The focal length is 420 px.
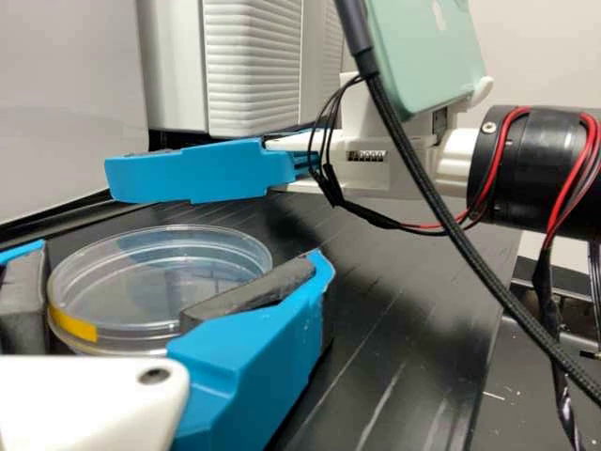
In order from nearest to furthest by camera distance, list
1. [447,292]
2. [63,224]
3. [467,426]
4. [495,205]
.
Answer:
[467,426], [495,205], [447,292], [63,224]

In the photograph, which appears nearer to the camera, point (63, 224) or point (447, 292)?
point (447, 292)

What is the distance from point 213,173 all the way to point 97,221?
112 mm

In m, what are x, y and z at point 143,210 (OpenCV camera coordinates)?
(-0.114, -0.008, 0.314)

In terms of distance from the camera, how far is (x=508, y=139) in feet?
0.58

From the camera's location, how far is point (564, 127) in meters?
0.17

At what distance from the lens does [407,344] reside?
176 millimetres

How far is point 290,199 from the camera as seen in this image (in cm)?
36.0

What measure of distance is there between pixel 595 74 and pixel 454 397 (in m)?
0.53

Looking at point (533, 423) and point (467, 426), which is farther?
point (533, 423)

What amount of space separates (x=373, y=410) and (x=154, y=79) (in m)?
0.33

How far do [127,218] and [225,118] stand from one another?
128 mm

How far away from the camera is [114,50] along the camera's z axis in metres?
0.31

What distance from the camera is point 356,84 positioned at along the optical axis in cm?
20.5

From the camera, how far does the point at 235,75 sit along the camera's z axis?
353mm

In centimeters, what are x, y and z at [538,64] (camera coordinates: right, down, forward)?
(30.1, -19.7, 53.0)

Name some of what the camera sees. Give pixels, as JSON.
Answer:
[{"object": "petri dish", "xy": [141, 283]}, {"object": "yellow strip", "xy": [73, 322]}]

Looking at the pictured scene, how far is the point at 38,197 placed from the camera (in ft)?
0.89
